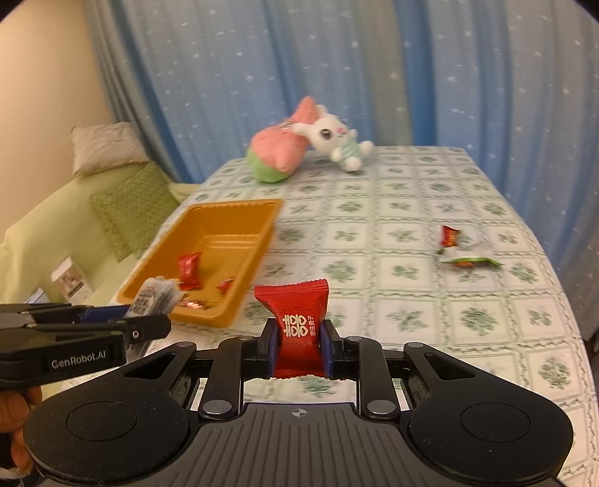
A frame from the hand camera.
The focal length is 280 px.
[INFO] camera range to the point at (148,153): 134cm
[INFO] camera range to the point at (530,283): 32cm
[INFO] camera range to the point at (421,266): 40cm
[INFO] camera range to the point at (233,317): 39cm
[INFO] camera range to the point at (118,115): 132cm
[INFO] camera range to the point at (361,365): 8cm
